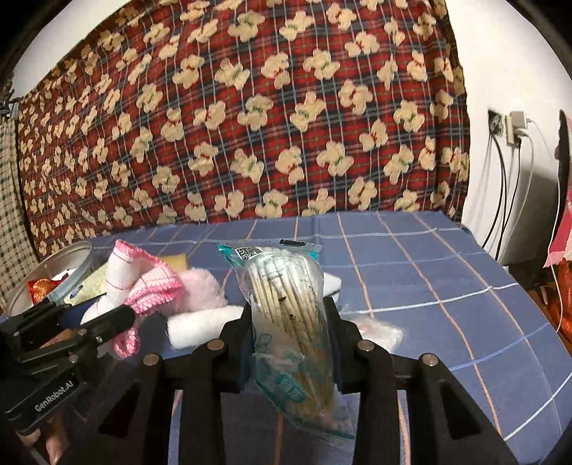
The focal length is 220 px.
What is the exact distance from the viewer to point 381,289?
0.814 ft

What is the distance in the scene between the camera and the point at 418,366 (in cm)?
6.3

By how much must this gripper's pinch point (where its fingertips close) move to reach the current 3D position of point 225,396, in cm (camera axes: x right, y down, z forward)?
(-5.3, 8.6, 1.4)

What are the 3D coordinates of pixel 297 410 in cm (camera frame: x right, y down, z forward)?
(0.4, 7.3, 7.8)

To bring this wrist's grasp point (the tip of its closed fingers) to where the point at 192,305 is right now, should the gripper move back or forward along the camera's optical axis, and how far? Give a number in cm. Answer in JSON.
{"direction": "forward", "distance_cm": 6.2}

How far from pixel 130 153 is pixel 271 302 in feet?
1.775

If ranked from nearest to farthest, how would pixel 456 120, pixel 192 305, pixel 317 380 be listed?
1. pixel 317 380
2. pixel 192 305
3. pixel 456 120

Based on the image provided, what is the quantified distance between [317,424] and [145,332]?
224 mm

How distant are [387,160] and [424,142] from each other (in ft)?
0.356

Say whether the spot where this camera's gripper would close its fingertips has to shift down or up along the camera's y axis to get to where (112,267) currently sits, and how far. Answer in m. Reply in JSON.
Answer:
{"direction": "up", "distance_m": 0.021}

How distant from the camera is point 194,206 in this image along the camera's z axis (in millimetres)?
490

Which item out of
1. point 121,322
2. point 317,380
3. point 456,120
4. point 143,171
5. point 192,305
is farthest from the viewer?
point 143,171

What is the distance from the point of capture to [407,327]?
0.189 metres

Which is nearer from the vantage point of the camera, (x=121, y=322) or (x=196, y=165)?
(x=121, y=322)

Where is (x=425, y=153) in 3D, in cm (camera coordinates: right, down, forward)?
(31.3, -21.1, 39.7)

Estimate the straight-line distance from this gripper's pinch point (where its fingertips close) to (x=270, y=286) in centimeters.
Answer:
3.4

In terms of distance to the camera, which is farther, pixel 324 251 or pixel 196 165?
pixel 196 165

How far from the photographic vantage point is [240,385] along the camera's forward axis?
6.4cm

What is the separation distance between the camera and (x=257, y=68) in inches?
12.99

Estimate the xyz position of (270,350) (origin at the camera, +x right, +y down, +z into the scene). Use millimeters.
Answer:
(-8, 45, 87)

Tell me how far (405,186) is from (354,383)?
48.6 centimetres

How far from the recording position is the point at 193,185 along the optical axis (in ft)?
1.500

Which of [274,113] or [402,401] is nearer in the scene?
[402,401]

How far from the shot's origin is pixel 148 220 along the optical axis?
501 mm

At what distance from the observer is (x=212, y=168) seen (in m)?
0.439

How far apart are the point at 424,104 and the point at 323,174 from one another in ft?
0.970

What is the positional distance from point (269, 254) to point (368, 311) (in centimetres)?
15.7
